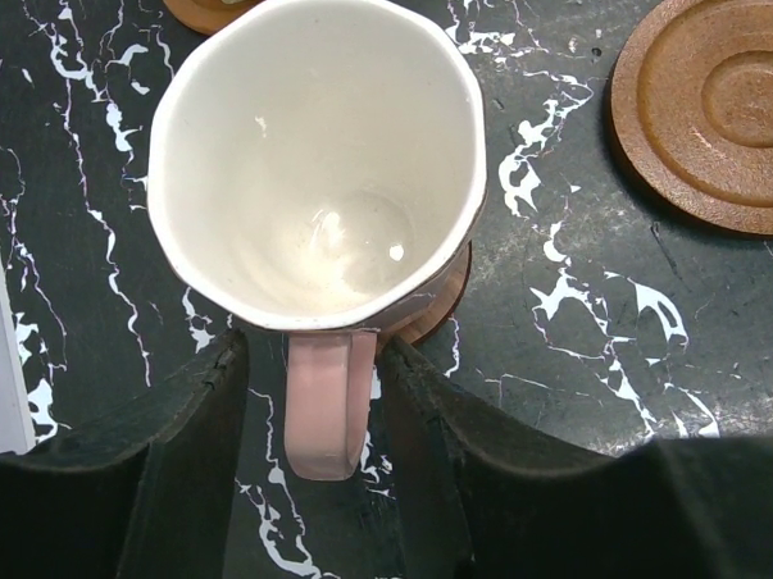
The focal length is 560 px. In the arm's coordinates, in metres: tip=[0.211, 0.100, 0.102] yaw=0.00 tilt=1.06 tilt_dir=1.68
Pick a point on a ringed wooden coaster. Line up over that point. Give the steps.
Ringed wooden coaster: pixel (744, 80)
Going straight down, the gripper lands at: (311, 342)
Gap right in the image ≈ 0.158 m
Gap up in the image ≈ 0.107 m
Image right, in the arm's axes = (cos(yaw), sin(yaw)) = (cos(0.00), sin(0.00)) = (1.000, 0.000)
Image up, in the arm's axes = (-sin(yaw), cos(yaw)) = (0.000, 1.000)
Move = gap right × image right + gap up × image up = 0.158 × (1.000, 0.000) + 0.107 × (0.000, 1.000) = (0.158, 0.107) m
Goal = tip + move = (0.211, 0.100) + (0.158, 0.107) = (0.369, 0.207) m
Distance to move = √(0.158² + 0.107²) = 0.191 m
Lined up before moving (within 0.02 m)? 0.191 ≥ 0.02, so no
